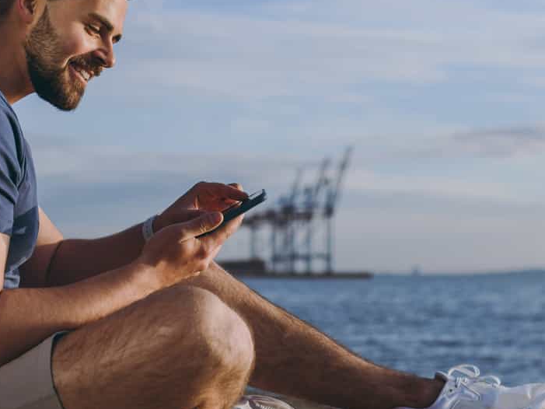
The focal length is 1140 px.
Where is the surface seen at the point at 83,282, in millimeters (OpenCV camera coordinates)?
(-354, 146, 2138)

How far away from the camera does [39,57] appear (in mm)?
2250

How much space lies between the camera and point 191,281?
8.32 ft

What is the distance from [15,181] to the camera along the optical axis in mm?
2028

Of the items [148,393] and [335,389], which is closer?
[148,393]

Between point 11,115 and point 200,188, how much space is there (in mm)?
616

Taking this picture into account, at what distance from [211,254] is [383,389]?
59 centimetres

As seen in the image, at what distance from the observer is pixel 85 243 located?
269 cm

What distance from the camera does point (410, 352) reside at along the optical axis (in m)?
17.6

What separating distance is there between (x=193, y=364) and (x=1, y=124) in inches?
21.2

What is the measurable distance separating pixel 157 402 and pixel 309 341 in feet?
1.87

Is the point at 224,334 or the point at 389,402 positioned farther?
the point at 389,402

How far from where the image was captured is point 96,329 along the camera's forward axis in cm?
203

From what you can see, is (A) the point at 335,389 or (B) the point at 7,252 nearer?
(B) the point at 7,252

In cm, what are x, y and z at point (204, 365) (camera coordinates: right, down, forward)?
(-12, 29, 204)

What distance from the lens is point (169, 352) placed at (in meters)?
2.00

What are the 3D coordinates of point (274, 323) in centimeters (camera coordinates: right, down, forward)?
(0, 26, 254)

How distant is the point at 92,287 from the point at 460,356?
49.1 ft

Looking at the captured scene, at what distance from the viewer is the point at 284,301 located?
166 ft

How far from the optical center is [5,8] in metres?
2.26

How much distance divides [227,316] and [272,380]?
533mm
